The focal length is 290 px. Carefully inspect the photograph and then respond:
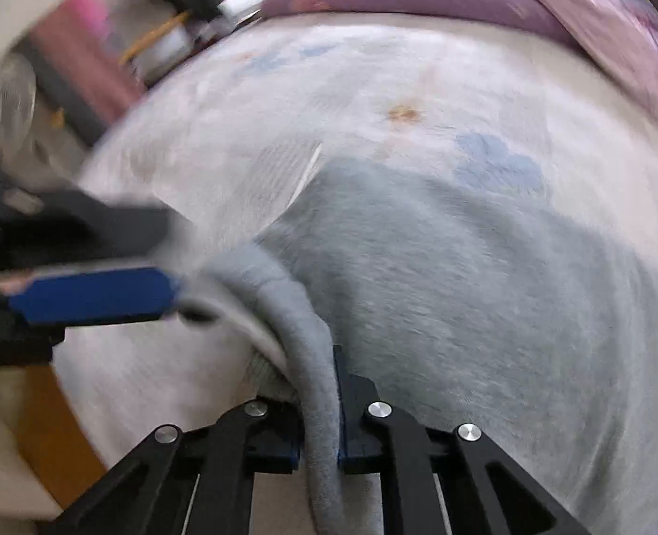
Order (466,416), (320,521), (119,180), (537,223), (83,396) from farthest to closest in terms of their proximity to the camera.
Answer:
(119,180)
(83,396)
(537,223)
(466,416)
(320,521)

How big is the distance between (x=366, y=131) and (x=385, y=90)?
6.9 centimetres

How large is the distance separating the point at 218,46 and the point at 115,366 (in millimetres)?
634

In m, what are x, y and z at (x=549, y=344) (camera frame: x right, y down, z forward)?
(0.113, 0.037, 0.112)

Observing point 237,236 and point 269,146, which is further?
point 269,146

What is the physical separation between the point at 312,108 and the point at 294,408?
265mm

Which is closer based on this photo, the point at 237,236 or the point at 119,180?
the point at 237,236

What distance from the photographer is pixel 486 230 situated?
148mm

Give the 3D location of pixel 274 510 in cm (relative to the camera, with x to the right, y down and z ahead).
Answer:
(-2.8, 13.3, 11.7)

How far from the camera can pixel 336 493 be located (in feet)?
0.221

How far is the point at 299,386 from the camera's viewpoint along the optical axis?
0.278 feet

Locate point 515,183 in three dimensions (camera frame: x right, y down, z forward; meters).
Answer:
(0.131, -0.060, 0.168)

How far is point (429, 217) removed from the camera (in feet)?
0.503

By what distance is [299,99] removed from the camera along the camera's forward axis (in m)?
0.269

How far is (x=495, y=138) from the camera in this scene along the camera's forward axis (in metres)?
0.189

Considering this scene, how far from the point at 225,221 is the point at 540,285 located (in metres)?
0.222

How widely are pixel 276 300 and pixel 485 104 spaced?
25.5 centimetres

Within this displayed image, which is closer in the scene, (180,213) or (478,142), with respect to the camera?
(478,142)

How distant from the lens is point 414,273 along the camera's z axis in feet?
0.453

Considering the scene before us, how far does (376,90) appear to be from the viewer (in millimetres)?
247

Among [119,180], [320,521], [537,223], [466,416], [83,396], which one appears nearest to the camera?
[320,521]

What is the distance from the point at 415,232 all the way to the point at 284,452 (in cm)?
12.2

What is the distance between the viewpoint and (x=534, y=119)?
0.616 ft
